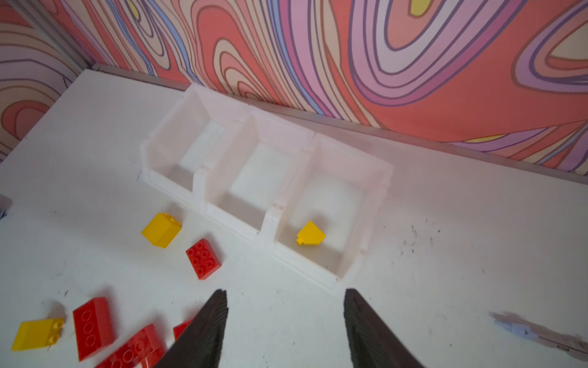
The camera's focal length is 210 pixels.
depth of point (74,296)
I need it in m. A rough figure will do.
0.33 m
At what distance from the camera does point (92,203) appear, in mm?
385 mm
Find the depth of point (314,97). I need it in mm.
425 mm
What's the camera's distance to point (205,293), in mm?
315 mm
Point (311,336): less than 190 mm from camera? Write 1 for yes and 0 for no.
0
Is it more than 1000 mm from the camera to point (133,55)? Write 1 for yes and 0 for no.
0
